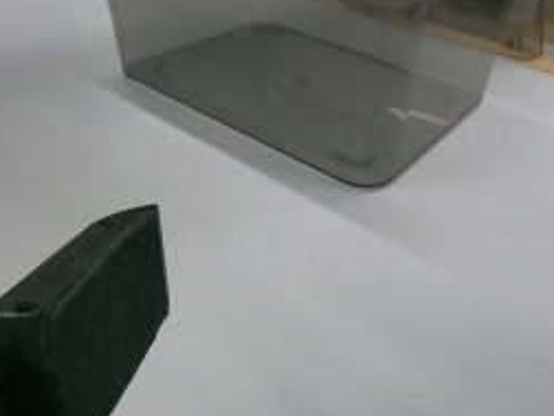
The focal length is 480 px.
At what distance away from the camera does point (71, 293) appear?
0.068 m

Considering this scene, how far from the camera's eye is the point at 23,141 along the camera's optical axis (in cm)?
28.5

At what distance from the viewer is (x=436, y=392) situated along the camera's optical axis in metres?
0.163

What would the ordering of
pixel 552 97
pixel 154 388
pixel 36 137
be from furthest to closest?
pixel 552 97 → pixel 36 137 → pixel 154 388

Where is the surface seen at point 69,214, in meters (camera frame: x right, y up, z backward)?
(-0.097, -0.003, -0.237)

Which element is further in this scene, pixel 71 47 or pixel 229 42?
pixel 71 47

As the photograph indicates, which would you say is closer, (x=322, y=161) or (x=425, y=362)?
(x=425, y=362)

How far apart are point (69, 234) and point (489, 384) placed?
18.6cm

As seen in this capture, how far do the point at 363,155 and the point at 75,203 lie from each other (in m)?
0.143

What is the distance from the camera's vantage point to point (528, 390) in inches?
6.40

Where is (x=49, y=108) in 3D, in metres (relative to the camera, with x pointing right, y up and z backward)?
(-0.141, 0.062, -0.314)

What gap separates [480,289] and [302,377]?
8.7 cm

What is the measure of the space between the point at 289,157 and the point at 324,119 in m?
0.040

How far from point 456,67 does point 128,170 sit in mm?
187

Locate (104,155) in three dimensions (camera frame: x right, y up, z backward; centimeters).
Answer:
(-9.4, 2.9, -27.5)

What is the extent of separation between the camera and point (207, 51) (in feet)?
0.905

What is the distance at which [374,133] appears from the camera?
231 mm

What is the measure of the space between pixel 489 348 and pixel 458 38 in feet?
0.507

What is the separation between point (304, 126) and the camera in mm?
254

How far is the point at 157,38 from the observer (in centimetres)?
30.4

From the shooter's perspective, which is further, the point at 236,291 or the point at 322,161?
the point at 322,161

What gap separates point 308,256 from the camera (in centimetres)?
21.5

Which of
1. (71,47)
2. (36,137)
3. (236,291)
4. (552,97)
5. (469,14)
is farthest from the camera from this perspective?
(71,47)
